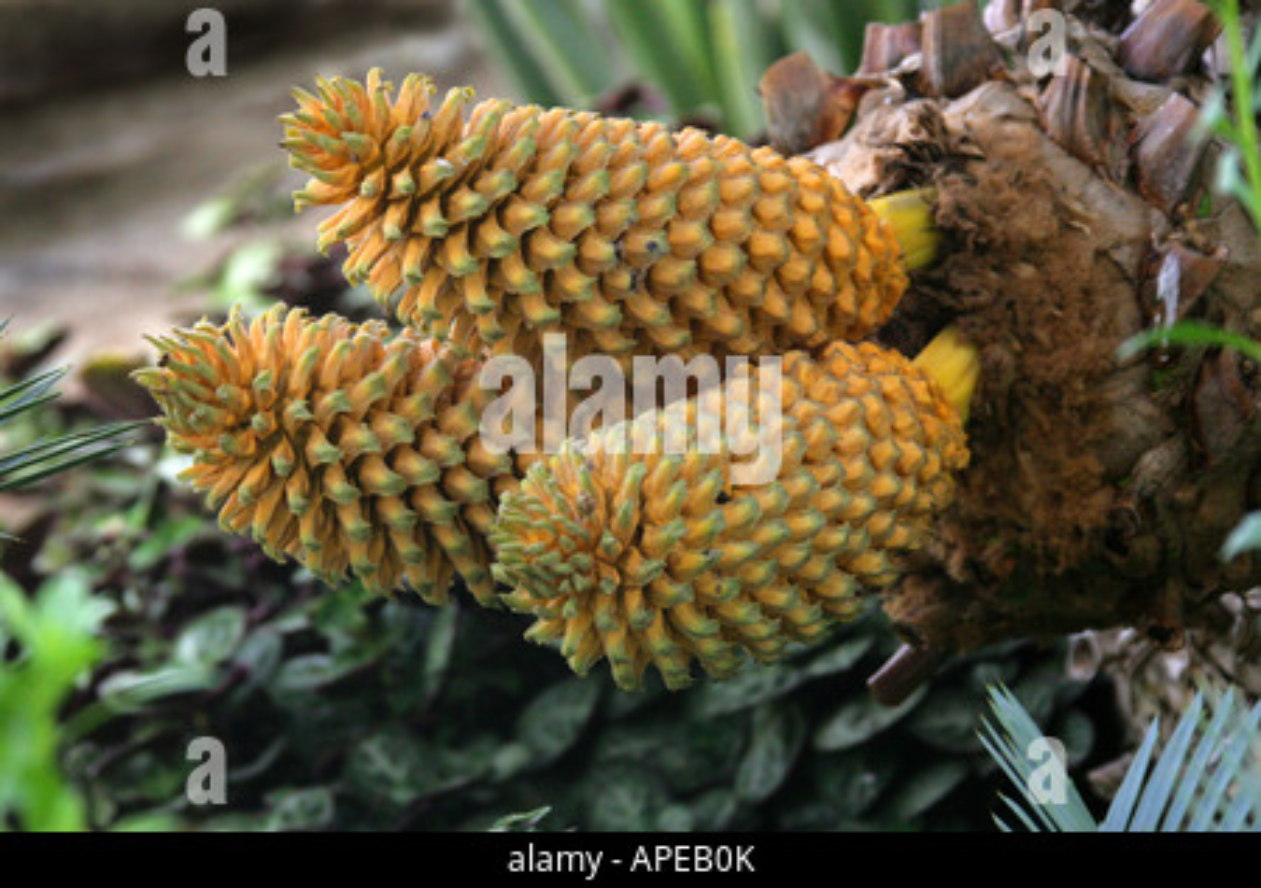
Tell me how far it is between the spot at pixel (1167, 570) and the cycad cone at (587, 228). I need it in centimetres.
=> 42.6
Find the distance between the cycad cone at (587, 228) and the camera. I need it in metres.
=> 1.091
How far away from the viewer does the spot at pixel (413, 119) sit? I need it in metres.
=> 1.078
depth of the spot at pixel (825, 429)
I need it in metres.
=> 1.080
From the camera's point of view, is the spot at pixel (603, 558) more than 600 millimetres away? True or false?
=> True
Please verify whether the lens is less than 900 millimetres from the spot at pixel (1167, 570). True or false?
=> False
